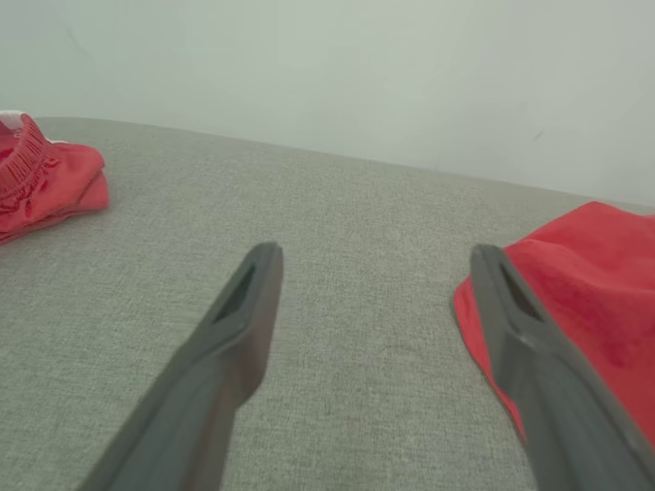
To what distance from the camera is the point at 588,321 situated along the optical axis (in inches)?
8.99

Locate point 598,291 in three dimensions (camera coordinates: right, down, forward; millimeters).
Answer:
(136, 23, 225)

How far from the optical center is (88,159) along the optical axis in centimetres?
30.6

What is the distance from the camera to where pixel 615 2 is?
51.7 centimetres

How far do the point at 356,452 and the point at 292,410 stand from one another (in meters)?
0.032

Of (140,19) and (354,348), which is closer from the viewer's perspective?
(354,348)

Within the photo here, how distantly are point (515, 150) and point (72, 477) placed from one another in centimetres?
60.3

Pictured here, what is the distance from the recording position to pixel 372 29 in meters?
0.556

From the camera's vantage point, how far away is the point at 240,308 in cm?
8.9

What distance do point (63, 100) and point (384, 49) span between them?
41.9 cm

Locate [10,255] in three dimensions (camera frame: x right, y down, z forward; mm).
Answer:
(-171, 6, 264)

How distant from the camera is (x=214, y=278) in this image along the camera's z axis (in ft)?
0.861

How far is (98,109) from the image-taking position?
2.061ft

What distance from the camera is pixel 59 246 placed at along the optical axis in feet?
0.894

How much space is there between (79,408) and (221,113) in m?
0.489

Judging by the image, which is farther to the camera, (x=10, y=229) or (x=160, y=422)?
(x=10, y=229)

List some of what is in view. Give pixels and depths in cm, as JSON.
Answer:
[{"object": "white wall", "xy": [359, 1], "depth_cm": 54.2}]
